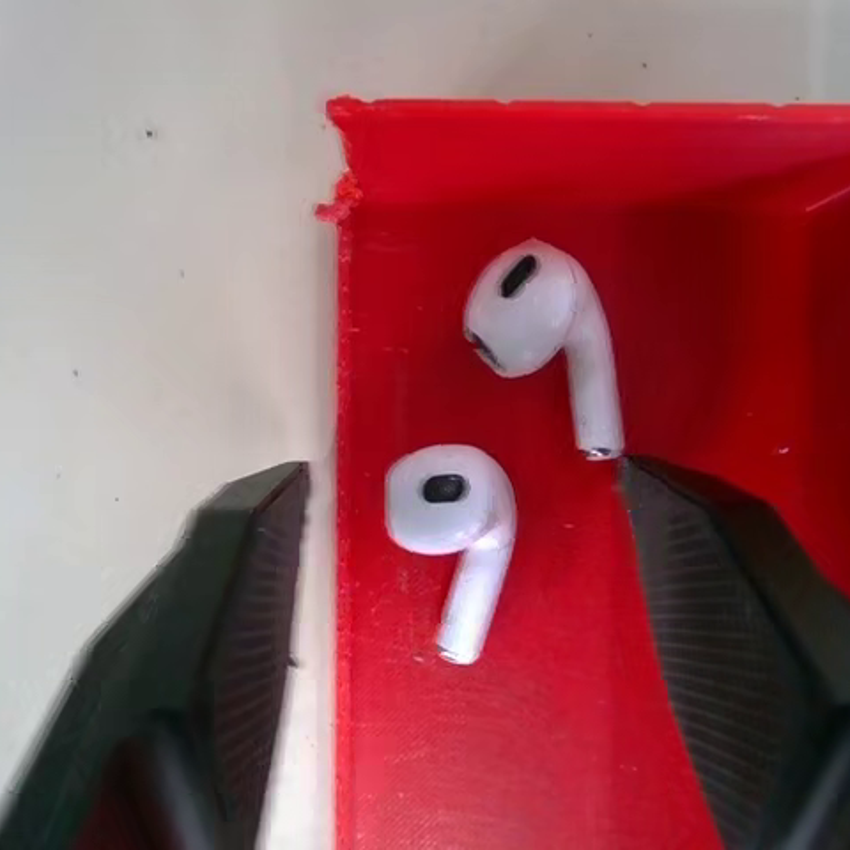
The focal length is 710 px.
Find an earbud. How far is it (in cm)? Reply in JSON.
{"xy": [450, 503], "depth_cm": 10.1}
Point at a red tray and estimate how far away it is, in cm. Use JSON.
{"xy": [781, 257], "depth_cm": 11.1}
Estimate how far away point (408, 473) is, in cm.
10.3
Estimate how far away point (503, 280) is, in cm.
10.1
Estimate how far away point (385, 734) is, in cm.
11.2
